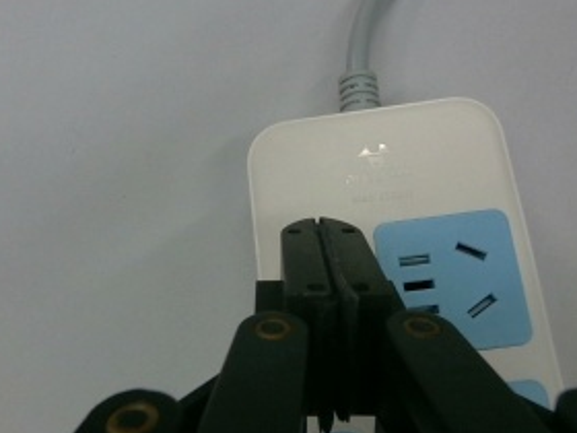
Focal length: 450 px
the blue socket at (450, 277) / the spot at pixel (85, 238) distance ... 12 centimetres
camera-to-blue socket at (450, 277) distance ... 11 centimetres
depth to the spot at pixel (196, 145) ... 16 centimetres
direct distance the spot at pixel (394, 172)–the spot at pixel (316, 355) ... 6 centimetres
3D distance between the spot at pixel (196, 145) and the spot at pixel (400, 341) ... 11 centimetres
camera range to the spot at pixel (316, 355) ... 8 centimetres
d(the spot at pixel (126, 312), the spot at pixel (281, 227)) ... 7 centimetres
